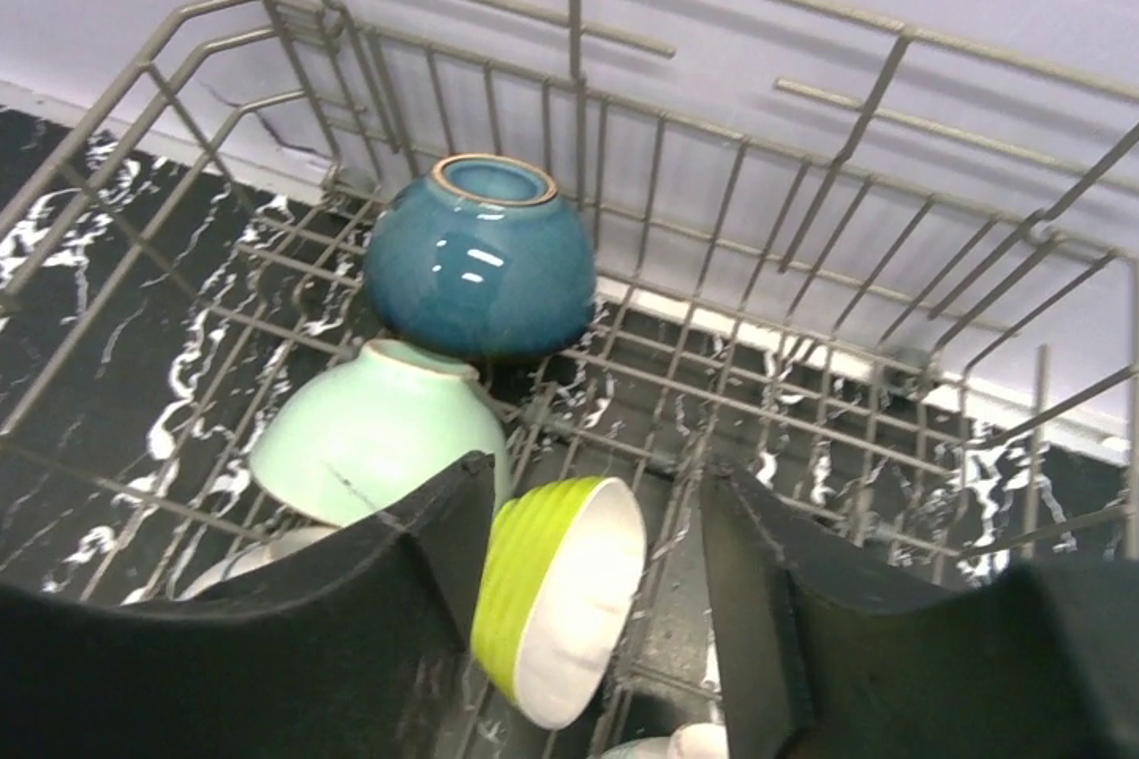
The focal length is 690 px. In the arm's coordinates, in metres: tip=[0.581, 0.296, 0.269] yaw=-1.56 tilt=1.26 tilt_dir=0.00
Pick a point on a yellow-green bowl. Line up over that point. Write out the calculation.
Yellow-green bowl: at (560, 525)
Where the gripper would land: (589, 569)
Offset right in the image ≈ -0.012 m
Offset up in the image ≈ 0.014 m
Image right, in the arm's axes = (cos(yaw), sin(yaw)) = (cos(-1.56), sin(-1.56)) = (0.011, -1.000)
Image up, in the arm's axes = (-sin(yaw), cos(yaw)) = (1.000, 0.011)
Move = offset right × image right + offset up × image up = -0.012 × (0.011, -1.000) + 0.014 × (1.000, 0.011) = (0.014, 0.012) m
New position = tip + move = (0.581, 0.296) + (0.014, 0.012) = (0.595, 0.308) m
Distance to move = √(0.014² + 0.012²) = 0.018 m
Already lined up (within 0.02 m)? 0.018 < 0.02, so yes
